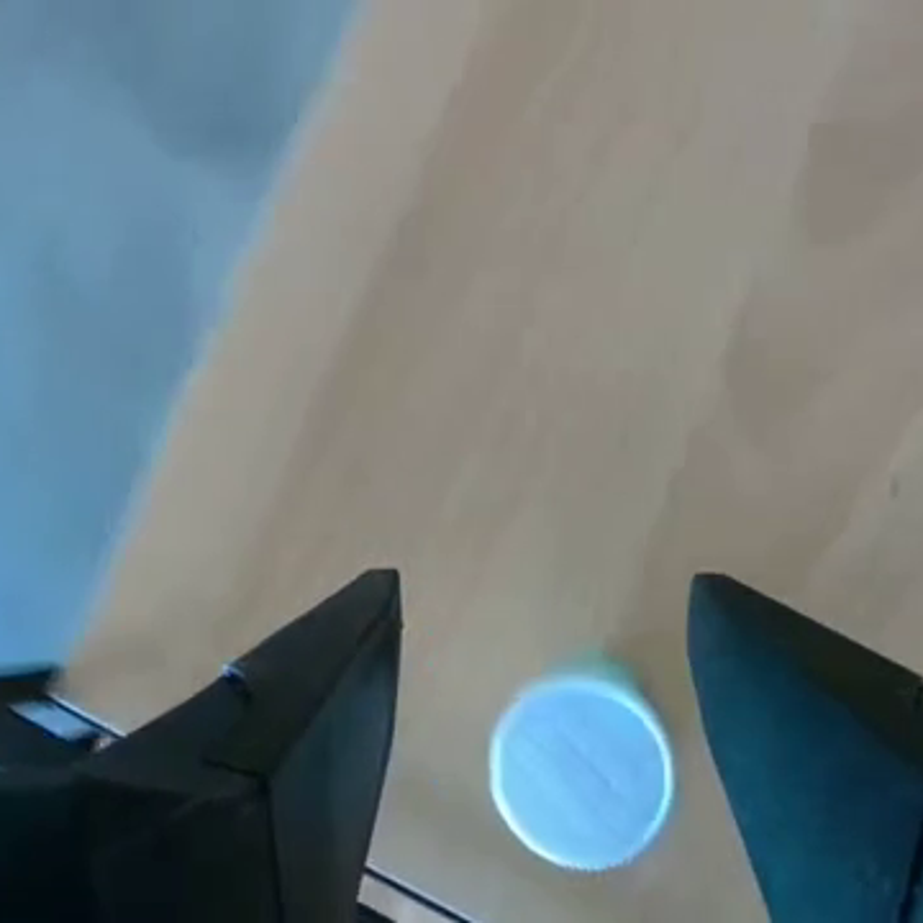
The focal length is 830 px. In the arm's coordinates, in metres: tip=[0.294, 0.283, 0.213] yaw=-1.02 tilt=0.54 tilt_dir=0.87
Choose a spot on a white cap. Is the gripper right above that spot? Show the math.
White cap: pixel (578, 742)
Going straight down, the gripper lands at: (596, 611)
Gap right in the image: about 0.002 m
Gap up in the image: about -0.019 m
Image right, in the arm's axes = (cos(yaw), sin(yaw)) = (cos(-1.02), sin(-1.02)) = (0.523, -0.852)
Image up, in the arm's axes = (-sin(yaw), cos(yaw)) = (0.852, 0.523)
Move = gap right * image right + gap up * image up = 0.002 * (0.523, -0.852) + (-0.019) * (0.852, 0.523) = (-0.015, -0.012) m
Target = tip + move = (0.294, 0.283) + (-0.015, -0.012) = (0.279, 0.271) m
Distance to move = sqrt((-0.015)^2 + (-0.012)^2) = 0.019 m
Lined up (within 0.02 m)? 0.019 < 0.02, so yes
